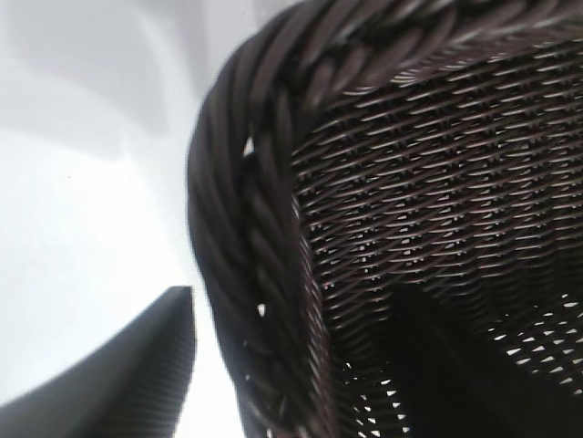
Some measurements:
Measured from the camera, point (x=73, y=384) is 7 centimetres away.
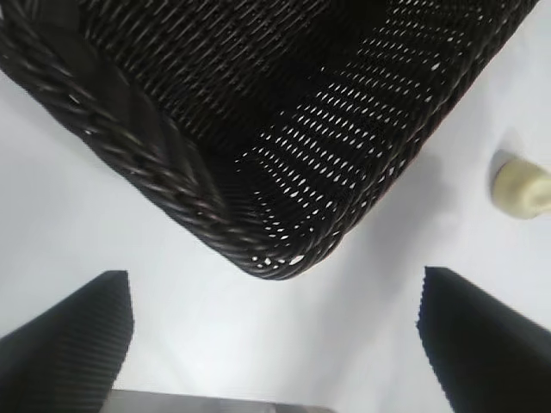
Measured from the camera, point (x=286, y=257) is 23 centimetres away.
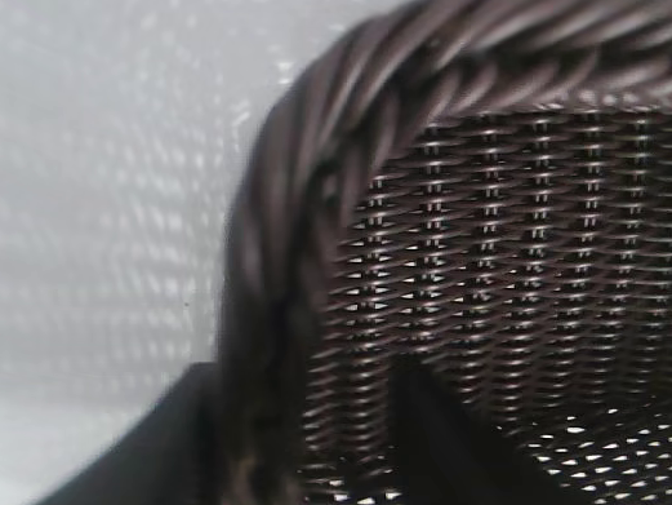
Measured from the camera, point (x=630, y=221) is 25 centimetres away.
